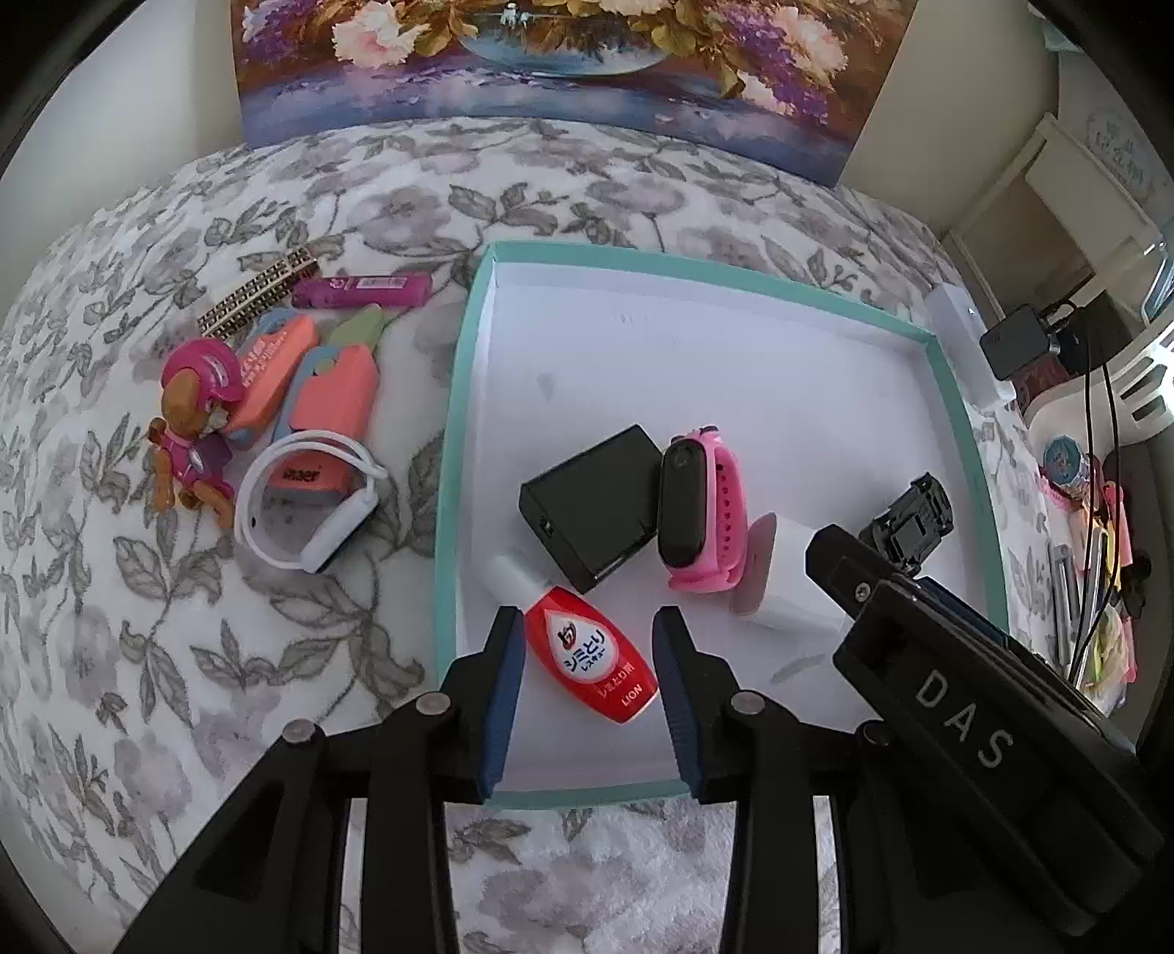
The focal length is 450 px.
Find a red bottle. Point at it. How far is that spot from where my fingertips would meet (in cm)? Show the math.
Where the fingertips would meet: at (584, 621), depth ≈ 13.1 cm
Red bottle: at (580, 647), depth ≈ 14.8 cm
Forward = object depth − fingertip depth = 14.8 − 13.1 = 1.7 cm
Right of the fingertips ≈ -0.1 cm
Down from the fingertips ≈ 1.4 cm
Straight-line distance = √(forward² + right² + down²) = √(1.7² + (-0.1)² + 1.4²) = 2.2 cm
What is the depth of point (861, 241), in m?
0.299
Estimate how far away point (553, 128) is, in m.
0.280
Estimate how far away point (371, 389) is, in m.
0.180
